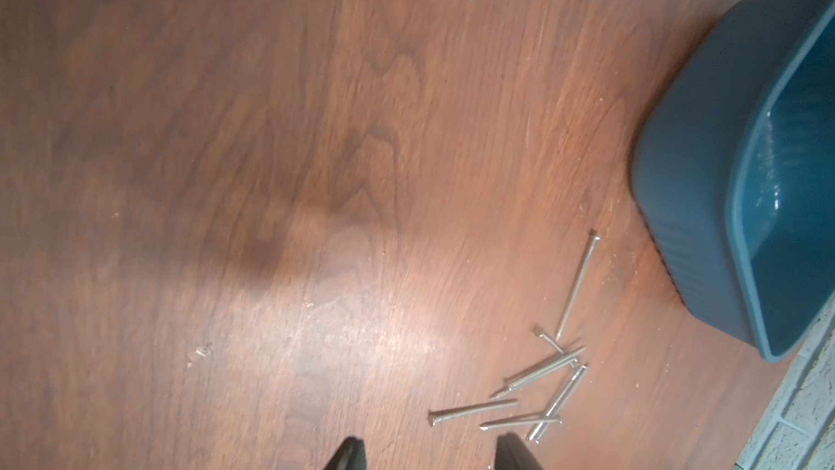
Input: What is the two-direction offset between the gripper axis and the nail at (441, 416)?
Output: Right by 0.004 m; down by 0.085 m
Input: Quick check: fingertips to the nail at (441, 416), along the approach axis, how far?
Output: 0.075 m
